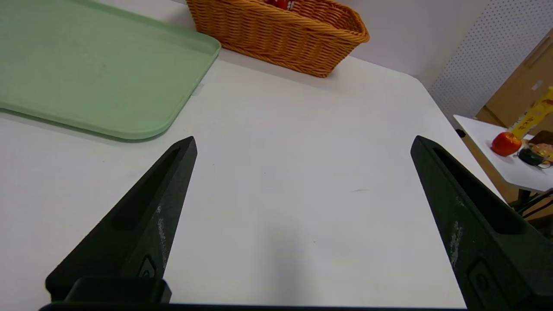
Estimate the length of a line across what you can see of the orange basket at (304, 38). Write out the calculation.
Physical size ≈ 23.2 cm
Edge pixels: (216, 38), (368, 38)
Apparent size = 368 − 216 = 152 px
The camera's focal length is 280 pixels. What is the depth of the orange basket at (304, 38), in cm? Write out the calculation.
Distance from the camera = focal length × physical size / apparent size = 280 × 23.2 / 152 = 42.7 cm
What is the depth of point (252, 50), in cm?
44.9
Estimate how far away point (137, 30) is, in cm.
41.8
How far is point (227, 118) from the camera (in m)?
0.309
